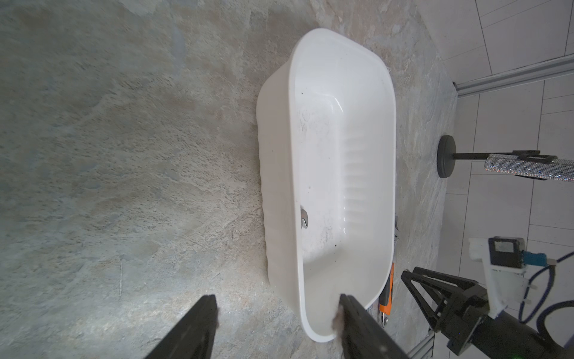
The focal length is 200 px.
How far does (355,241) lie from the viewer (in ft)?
0.90

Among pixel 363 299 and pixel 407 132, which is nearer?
pixel 363 299

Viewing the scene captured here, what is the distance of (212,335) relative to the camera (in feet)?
0.29

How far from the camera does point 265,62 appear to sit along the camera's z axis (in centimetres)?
18.9

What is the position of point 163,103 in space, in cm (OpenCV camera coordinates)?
(-8.3, -5.4, 14.2)

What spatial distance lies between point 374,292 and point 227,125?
22.7 cm

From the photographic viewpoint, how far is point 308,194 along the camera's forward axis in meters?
0.23

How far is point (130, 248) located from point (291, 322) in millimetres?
186

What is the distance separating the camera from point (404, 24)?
35.6 centimetres

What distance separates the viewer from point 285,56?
0.20m

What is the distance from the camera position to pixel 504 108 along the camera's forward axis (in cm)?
56.9

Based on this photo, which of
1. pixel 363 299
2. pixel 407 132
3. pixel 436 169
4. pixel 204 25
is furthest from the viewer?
pixel 436 169

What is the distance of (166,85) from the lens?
0.14 meters

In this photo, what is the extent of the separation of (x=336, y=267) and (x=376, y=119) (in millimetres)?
177

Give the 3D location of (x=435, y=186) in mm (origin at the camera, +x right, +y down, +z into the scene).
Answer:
(418, 2, 538)

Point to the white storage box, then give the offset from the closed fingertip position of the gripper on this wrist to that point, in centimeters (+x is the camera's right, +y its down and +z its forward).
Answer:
[323, 156], offset (5.1, -8.4, 14.4)

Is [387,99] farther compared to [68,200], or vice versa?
[387,99]

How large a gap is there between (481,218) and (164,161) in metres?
0.79
